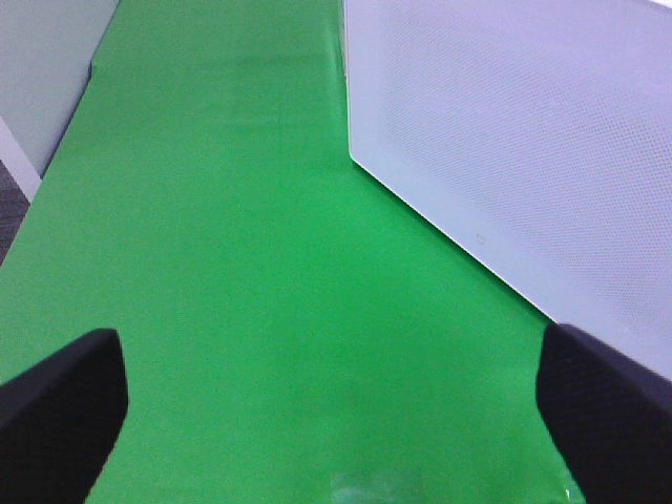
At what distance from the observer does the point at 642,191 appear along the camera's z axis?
0.29m

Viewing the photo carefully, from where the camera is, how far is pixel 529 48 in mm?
307

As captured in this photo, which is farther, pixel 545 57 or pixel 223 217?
pixel 223 217

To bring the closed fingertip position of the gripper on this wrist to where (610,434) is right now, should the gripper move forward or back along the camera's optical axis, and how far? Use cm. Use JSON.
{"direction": "back", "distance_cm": 2.5}

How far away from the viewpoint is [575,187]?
1.077ft

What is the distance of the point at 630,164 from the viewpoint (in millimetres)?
289

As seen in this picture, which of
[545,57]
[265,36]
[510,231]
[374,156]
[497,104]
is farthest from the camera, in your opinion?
[265,36]

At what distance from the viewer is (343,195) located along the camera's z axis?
0.53 metres

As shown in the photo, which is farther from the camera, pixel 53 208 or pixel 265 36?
pixel 265 36

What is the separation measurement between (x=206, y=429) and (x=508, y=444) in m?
0.22

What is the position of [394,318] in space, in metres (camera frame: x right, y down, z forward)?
(0.050, 0.075, 0.435)

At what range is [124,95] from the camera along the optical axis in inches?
26.67

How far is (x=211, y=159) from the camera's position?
58.4cm

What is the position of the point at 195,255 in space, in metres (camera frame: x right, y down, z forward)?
(-0.131, 0.025, 0.493)

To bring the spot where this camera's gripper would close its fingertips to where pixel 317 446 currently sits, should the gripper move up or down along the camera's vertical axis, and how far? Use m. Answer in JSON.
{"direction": "down", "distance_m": 0.123}

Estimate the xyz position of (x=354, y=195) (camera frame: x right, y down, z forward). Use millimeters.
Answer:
(21, -34, 533)

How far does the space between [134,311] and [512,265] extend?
0.32 m

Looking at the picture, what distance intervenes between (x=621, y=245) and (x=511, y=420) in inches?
5.76

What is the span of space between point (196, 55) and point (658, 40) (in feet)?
2.03

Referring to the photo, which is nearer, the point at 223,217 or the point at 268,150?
the point at 223,217

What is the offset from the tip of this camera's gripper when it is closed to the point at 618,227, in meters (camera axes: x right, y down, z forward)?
(0.172, -0.033, 0.196)

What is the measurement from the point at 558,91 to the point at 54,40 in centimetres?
59.5

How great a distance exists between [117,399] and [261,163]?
0.47m

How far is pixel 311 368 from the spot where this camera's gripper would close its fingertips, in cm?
30.0

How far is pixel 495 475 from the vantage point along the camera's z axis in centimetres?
35.1

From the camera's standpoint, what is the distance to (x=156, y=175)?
57.1 centimetres

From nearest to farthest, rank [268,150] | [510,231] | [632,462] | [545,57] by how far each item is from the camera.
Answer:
[632,462], [545,57], [510,231], [268,150]
